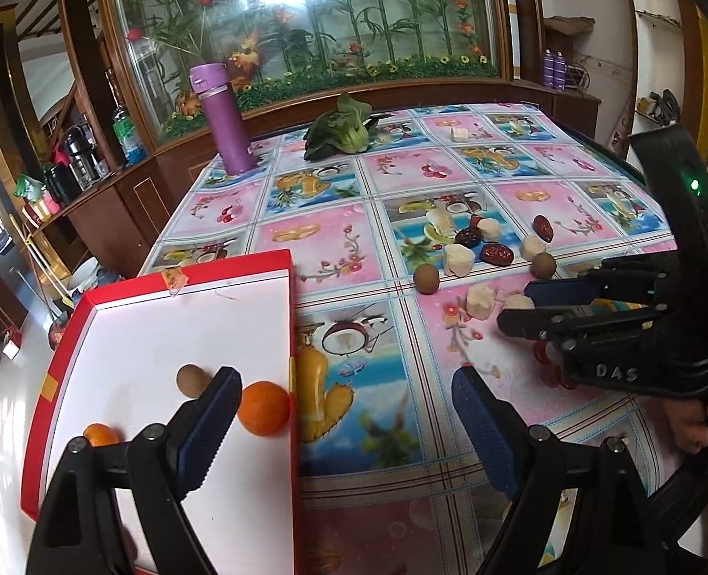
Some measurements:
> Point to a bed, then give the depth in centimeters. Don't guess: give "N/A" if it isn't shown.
N/A
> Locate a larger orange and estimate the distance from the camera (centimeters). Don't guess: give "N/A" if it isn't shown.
x=264, y=407, 14.9 centimetres
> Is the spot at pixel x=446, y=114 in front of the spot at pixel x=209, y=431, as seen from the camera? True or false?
False
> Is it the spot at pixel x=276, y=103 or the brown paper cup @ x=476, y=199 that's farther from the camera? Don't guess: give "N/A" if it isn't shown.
N/A
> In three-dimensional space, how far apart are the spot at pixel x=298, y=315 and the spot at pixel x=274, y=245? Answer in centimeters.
About 10.6 centimetres
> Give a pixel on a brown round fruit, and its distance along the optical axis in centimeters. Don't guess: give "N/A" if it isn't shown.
x=190, y=380, 17.2 centimetres
